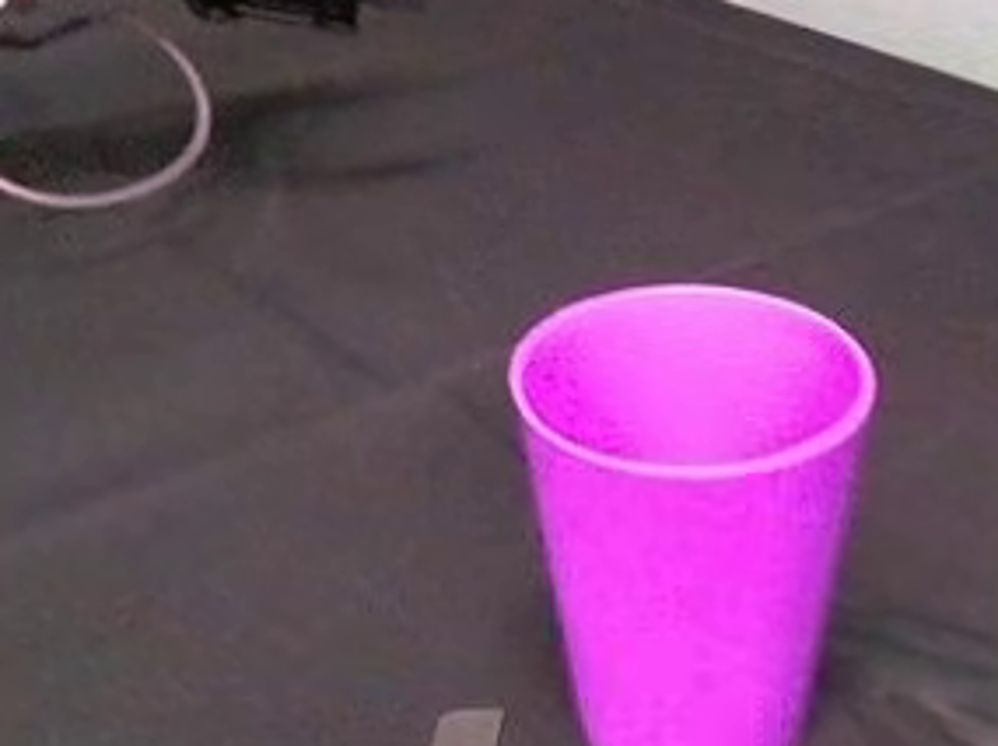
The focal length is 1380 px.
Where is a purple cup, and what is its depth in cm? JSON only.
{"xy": [695, 513], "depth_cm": 21.7}
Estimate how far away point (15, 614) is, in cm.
30.6
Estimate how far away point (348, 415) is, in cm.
38.1
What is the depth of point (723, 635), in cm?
23.5
